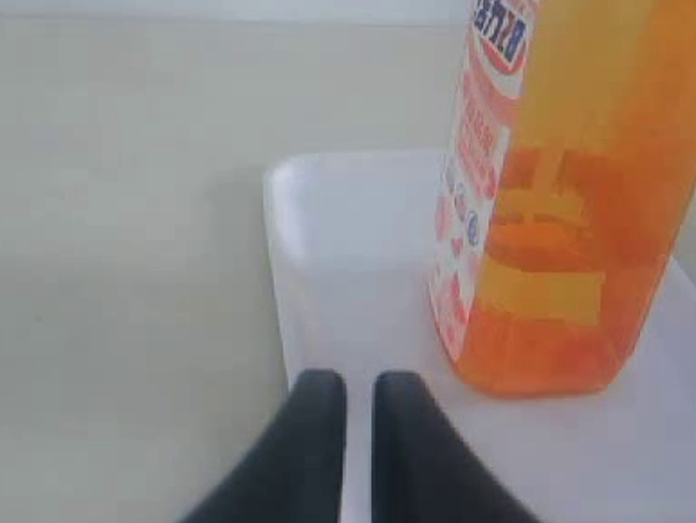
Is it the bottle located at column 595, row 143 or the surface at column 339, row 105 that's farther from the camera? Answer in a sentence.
That would be the surface at column 339, row 105.

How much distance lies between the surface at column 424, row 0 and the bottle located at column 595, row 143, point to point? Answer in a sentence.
My estimate is 40.6 centimeters.

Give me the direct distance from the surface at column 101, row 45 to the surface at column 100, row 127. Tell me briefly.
About 11.6 centimeters, straight-line.

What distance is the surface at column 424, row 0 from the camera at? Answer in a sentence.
Its depth is about 67.0 centimeters.

